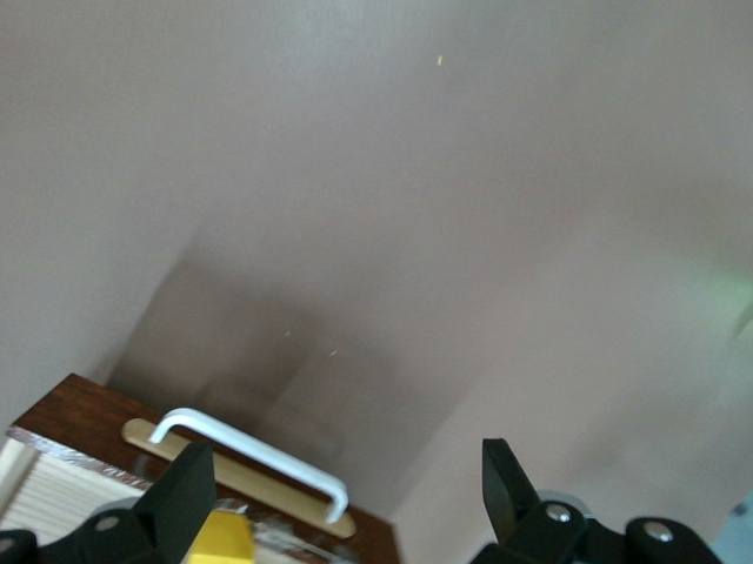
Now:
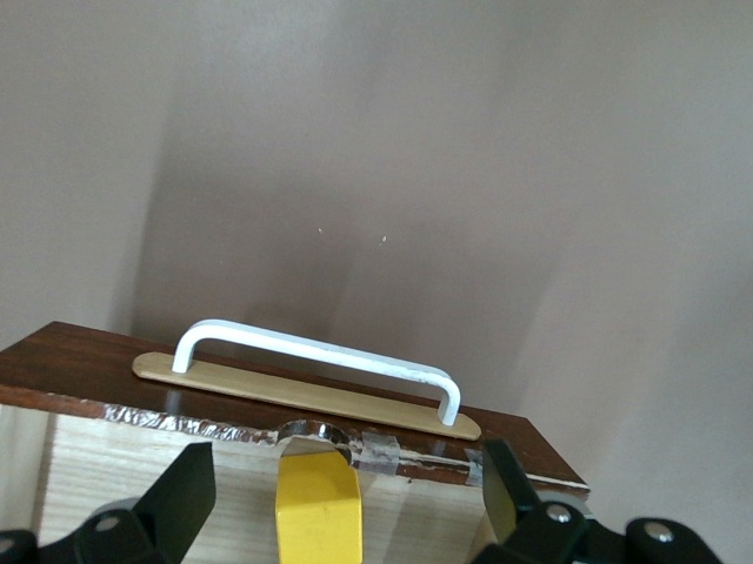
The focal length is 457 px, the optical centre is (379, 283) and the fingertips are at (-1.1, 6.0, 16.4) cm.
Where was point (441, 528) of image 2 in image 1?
out of view
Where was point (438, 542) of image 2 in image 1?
out of view
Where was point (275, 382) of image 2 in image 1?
[219, 461]
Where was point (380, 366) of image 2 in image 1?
[295, 472]
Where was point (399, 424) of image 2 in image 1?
[296, 515]
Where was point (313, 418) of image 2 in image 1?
[237, 499]
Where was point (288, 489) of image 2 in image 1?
[205, 539]
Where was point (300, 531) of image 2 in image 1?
out of view
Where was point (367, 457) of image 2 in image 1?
[266, 537]
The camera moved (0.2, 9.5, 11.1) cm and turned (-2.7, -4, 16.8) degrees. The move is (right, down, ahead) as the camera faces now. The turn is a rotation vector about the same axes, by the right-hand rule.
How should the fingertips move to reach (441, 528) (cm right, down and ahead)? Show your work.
In image 1: out of view, so can't triangulate
Depth by eye ≈ 33.4 cm
Right of the camera ≈ 4.6 cm
Down from the camera ≈ 18.1 cm
From the fingertips = (right, down, depth) − fingertips = (4.6, 18.1, 33.4) − (-1.1, 6.0, 16.4) = (5.7, 12.1, 17.0) cm
Would closing now pinch that exact spot? no
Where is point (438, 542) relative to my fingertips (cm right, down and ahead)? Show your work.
In image 1: out of view, so can't triangulate
Depth by eye ≈ 33.7 cm
Right of the camera ≈ 4.4 cm
Down from the camera ≈ 19.3 cm
From the fingertips = (right, down, depth) − fingertips = (4.4, 19.3, 33.7) − (-1.1, 6.0, 16.4) = (5.5, 13.3, 17.3) cm
Would closing now pinch that exact spot? no
